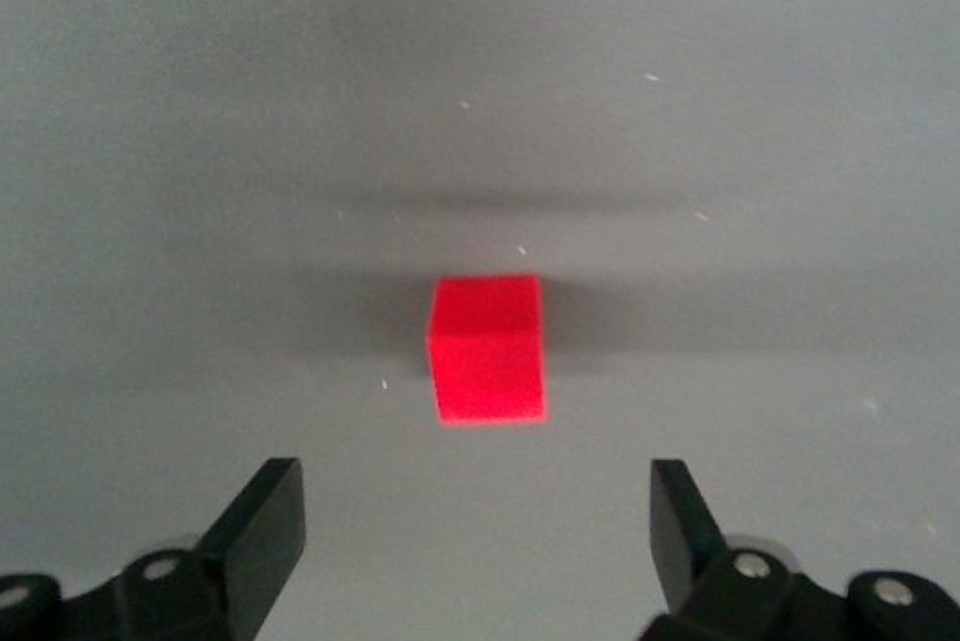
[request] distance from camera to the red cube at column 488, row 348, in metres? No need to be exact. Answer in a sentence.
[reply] The distance between the lens and the red cube at column 488, row 348 is 0.21 m.
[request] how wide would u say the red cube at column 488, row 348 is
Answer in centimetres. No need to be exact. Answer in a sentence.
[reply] A gripper closing on the red cube at column 488, row 348 needs an opening of about 4 cm.
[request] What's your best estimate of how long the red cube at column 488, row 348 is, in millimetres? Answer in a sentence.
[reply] Lengthwise, the red cube at column 488, row 348 comes in at around 49 mm.
